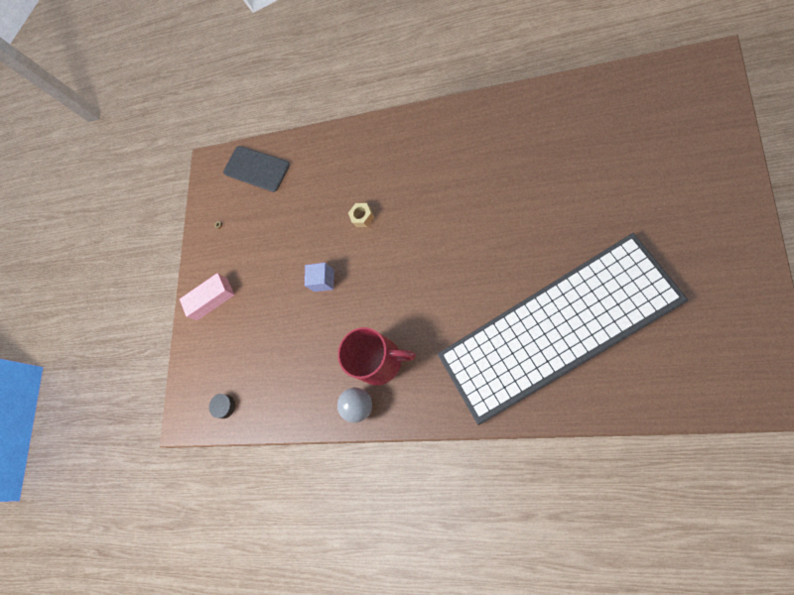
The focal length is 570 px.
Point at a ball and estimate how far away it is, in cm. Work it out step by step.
Location: (354, 405)
Edges: (337, 405), (371, 405)
Apparent size = 371 − 337 = 34 px
True size ≈ 5.3 cm
Distance from the camera = focal length × true size / apparent size = 570 × 5.3 / 34 = 88.9 cm
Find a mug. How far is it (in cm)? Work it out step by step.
Location: (369, 355)
Edges: (341, 341), (397, 373)
Apparent size = √((397 − 341)² + (373 − 341)²) = 64 px
True size ≈ 10.5 cm
Distance from the camera = focal length × true size / apparent size = 570 × 10.5 / 64 = 93.5 cm
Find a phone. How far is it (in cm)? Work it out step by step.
Location: (256, 169)
Edges: (251, 183), (262, 152)
Apparent size = √((262 − 251)² + (183 − 152)²) = 33 px
True size ≈ 6.8 cm
Distance from the camera = focal length × true size / apparent size = 570 × 6.8 / 33 = 117.5 cm
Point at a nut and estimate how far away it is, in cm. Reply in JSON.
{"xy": [359, 209], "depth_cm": 105.5}
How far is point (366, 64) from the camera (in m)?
2.35
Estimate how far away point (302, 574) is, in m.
1.85
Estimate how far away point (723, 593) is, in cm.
148.9
